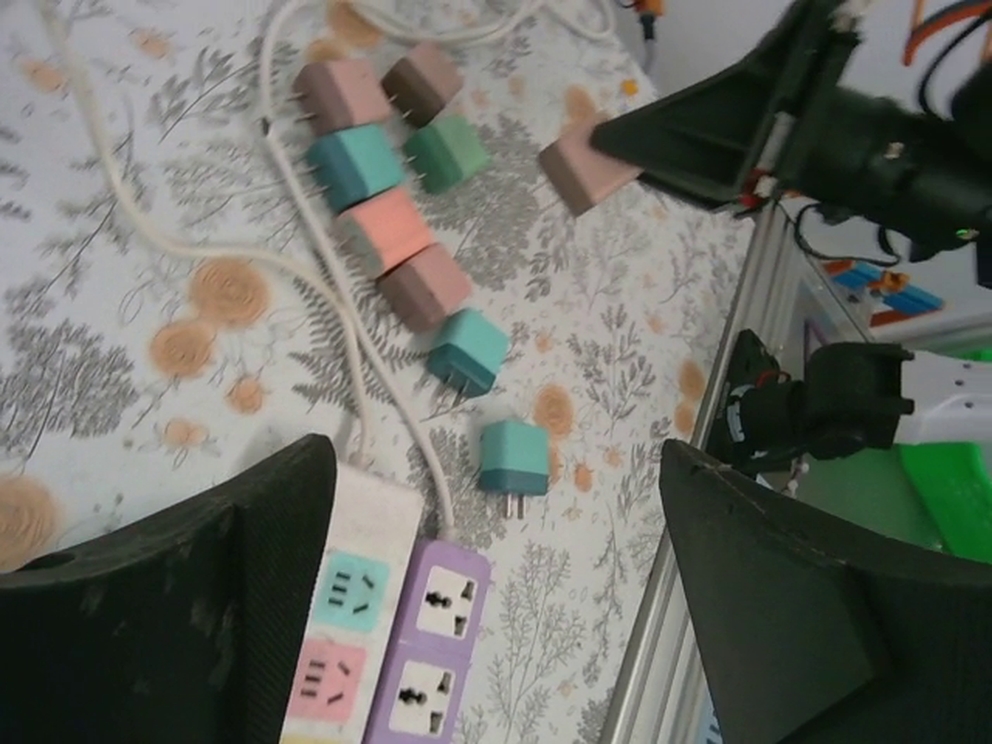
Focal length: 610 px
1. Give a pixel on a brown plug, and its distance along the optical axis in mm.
(582, 168), 332mm
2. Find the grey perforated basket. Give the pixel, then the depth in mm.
No grey perforated basket visible.
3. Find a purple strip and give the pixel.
(433, 636)
